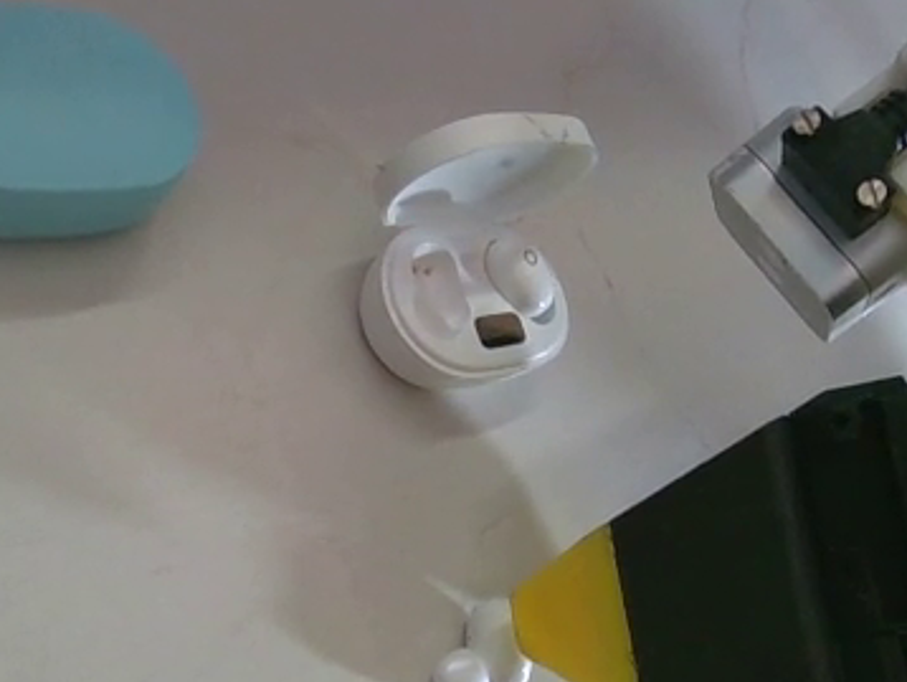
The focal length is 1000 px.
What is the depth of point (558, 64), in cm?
32.8
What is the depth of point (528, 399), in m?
0.27
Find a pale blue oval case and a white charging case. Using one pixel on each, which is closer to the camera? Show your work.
Pale blue oval case: at (29, 122), depth ≈ 18.0 cm
White charging case: at (444, 330), depth ≈ 23.4 cm
Compare the depths: 18.0 < 23.4
Closer to the camera: pale blue oval case
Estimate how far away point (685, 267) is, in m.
0.33
